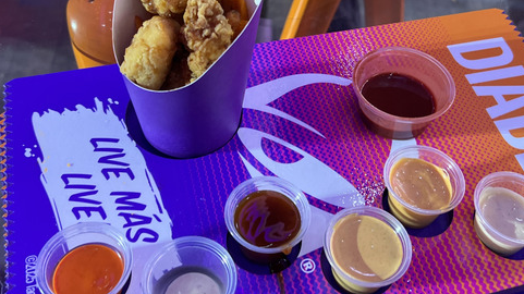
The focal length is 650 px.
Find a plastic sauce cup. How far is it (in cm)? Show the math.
Pixel: (406, 72)
Endpoints: (353, 89), (455, 89)
Size in the image = 455 - 353 = 102 px
Real size: about 7.2 cm
Depth = focal length * real size / size in the image = 650 * 7.2 / 102 = 45.9 cm
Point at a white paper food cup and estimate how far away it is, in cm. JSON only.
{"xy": [226, 77], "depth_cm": 36.4}
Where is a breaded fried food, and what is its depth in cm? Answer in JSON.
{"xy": [205, 33], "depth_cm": 35.5}
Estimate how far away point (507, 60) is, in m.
0.503
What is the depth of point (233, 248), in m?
0.389
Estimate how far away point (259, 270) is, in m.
0.382
